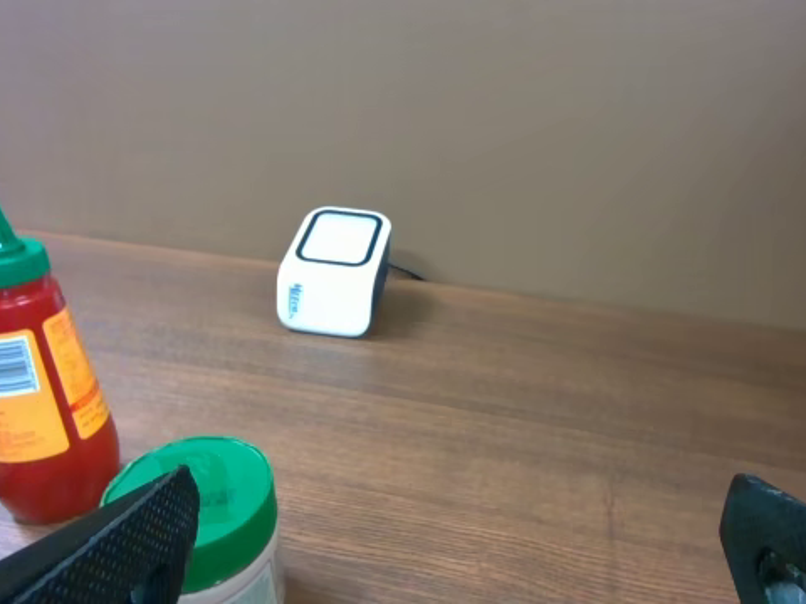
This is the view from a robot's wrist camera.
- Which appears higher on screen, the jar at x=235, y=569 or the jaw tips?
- The jaw tips are higher in the shot.
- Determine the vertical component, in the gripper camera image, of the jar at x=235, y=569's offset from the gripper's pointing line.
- A correction of 10.6 centimetres down.
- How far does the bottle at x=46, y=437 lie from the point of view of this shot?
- 27.3 centimetres.
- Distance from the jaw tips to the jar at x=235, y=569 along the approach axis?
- About 7.1 centimetres, forward only.
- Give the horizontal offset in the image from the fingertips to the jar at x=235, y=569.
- Approximately 8.5 centimetres left.
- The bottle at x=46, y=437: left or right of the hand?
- Left, that's it.
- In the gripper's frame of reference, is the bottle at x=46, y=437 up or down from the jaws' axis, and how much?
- Shift 10.5 centimetres down.
